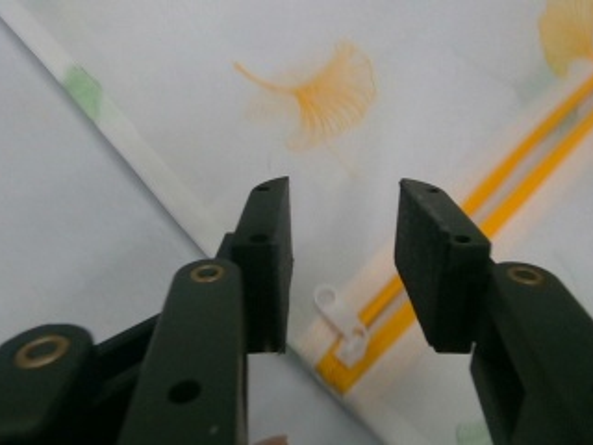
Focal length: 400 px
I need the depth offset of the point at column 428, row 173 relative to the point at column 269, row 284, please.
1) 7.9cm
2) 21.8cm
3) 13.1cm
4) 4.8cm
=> 1
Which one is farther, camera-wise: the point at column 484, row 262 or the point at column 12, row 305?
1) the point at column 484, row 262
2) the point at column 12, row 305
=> 2
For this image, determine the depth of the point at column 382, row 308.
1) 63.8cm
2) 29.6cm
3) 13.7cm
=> 3
